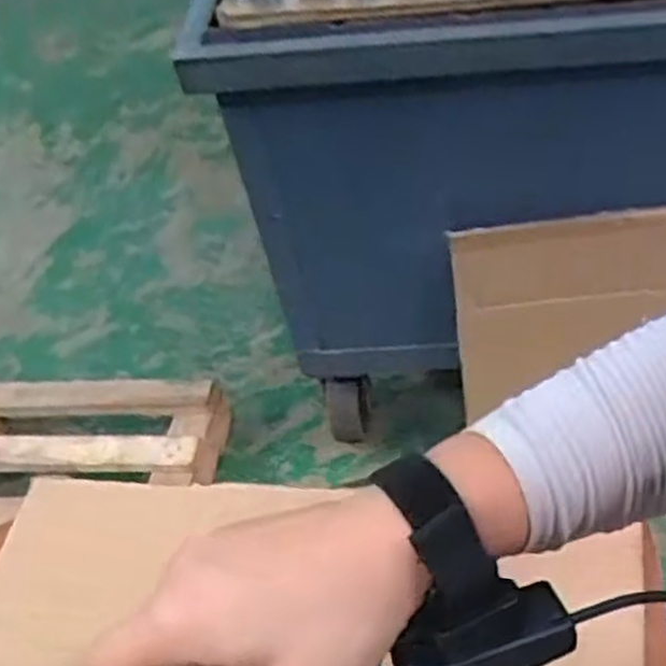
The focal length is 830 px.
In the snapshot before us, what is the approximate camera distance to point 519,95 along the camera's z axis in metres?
0.976

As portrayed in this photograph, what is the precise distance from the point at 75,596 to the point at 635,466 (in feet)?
1.456

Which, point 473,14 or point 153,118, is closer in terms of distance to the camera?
point 473,14

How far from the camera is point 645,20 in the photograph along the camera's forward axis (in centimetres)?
91.5

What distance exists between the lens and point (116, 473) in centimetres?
131.1

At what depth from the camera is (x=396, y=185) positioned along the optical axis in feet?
3.593

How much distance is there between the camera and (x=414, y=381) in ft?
4.676

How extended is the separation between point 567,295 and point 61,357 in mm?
1051

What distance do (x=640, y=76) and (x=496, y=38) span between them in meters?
0.165

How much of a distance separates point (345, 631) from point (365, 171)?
0.863m

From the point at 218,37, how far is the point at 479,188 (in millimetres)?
336

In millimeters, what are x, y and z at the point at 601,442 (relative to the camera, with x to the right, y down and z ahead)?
(97, 39, 290)

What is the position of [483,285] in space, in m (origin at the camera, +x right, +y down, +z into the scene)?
(0.197, -0.057, 1.102)

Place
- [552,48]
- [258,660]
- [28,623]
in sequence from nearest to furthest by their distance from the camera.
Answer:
1. [258,660]
2. [28,623]
3. [552,48]

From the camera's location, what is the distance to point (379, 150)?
105.8cm

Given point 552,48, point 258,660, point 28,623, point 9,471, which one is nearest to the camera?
point 258,660

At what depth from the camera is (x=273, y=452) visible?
139.1cm

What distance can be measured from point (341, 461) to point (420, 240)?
408 mm

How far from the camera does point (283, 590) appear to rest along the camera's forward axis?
271 mm

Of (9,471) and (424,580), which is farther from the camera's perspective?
(9,471)

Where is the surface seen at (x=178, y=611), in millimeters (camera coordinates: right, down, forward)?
(-52, 93, 273)

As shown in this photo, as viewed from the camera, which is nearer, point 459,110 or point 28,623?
point 28,623

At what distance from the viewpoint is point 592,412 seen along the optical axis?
0.298 metres
